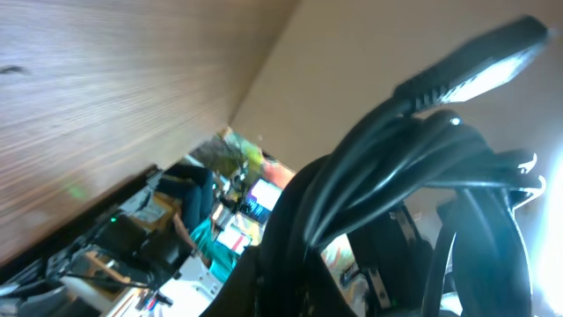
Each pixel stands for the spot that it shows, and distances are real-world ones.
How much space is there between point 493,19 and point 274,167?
2233mm

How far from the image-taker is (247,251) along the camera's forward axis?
85 millimetres

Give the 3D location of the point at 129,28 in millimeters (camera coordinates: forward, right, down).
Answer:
(271, -146, -125)

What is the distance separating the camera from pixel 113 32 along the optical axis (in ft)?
0.842

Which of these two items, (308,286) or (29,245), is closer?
(308,286)

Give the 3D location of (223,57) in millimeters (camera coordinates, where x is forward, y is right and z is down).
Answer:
(520, -108, -185)

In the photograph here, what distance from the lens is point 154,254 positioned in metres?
0.440

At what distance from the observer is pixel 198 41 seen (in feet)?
1.327

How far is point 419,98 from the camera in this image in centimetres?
9.4

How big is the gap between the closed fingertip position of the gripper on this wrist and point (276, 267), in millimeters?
16

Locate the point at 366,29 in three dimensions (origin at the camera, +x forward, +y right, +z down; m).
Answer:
(0.707, 0.210, -0.323)

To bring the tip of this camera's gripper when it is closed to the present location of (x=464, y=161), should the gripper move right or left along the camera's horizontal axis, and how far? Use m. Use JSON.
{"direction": "right", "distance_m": 0.061}

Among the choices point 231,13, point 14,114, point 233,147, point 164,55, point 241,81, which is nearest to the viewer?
point 14,114

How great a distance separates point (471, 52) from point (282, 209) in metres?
0.084

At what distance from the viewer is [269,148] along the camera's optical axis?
93.2cm

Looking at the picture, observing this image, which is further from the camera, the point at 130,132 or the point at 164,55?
the point at 130,132

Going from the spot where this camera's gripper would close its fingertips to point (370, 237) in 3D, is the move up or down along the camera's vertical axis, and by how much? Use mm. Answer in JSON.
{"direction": "down", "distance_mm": 43}

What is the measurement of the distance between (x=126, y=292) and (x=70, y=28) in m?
1.537

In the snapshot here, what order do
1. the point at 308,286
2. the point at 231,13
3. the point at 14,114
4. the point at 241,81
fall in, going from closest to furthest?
the point at 308,286 < the point at 14,114 < the point at 231,13 < the point at 241,81

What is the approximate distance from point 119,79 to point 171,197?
1.384 meters

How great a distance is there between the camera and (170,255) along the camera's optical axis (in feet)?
1.481

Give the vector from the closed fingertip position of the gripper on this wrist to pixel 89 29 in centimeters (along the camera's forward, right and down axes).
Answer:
(13.8, -15.9, -14.1)

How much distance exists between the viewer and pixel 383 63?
729mm

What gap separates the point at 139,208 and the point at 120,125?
240mm

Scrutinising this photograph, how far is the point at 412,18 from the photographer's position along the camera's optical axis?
2.205 ft

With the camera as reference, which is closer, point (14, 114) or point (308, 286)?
point (308, 286)

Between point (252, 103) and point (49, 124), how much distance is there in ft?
2.134
